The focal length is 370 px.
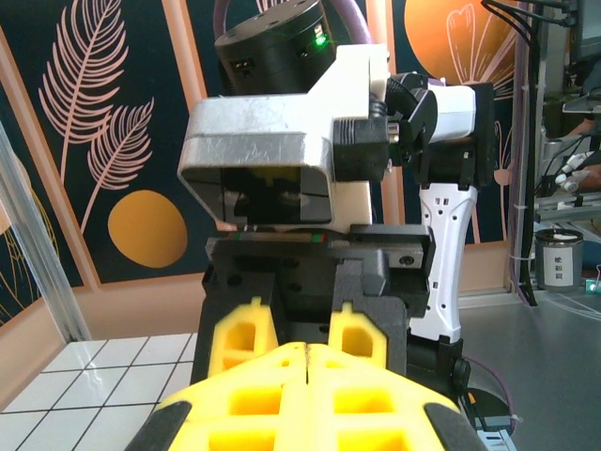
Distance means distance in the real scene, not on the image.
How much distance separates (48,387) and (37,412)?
0.07 metres

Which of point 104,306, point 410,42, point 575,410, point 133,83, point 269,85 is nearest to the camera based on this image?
point 269,85

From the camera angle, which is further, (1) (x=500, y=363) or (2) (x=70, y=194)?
(2) (x=70, y=194)

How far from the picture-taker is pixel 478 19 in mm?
624

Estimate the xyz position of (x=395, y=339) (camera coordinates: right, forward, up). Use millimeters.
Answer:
(33, 125, -38)

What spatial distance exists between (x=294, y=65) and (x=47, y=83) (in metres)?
0.75

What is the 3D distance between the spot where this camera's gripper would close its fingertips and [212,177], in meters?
0.06

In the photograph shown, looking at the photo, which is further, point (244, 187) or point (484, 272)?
point (484, 272)

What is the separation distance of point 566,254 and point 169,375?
79.2 centimetres

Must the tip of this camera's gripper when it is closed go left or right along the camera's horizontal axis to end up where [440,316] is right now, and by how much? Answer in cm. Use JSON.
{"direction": "right", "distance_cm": 17.1}

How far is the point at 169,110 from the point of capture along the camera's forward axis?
71.6 cm

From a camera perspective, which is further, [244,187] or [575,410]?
[575,410]

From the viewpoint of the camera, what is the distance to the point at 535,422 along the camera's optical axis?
495 millimetres

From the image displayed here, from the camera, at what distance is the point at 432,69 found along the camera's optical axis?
25.80 inches

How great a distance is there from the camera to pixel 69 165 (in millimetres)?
769

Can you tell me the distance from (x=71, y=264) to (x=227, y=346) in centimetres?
87.8

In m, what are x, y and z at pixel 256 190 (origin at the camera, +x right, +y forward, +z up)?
(-0.014, 0.121, 0.012)

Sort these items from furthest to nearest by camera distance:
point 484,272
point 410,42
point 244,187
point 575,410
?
point 484,272 → point 410,42 → point 575,410 → point 244,187

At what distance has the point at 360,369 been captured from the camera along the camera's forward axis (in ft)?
0.25

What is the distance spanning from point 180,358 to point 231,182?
2.331 feet

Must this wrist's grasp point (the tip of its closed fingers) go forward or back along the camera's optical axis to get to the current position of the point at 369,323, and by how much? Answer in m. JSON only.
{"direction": "forward", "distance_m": 0.034}

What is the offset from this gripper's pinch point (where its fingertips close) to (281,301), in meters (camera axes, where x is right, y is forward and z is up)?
(-0.009, 0.068, 0.002)

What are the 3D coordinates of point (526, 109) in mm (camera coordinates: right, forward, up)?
(391, 631, 203)

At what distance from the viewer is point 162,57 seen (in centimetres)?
68.2

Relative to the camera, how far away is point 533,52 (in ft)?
1.96

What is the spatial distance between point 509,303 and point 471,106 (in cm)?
49.0

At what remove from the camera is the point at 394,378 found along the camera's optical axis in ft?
0.24
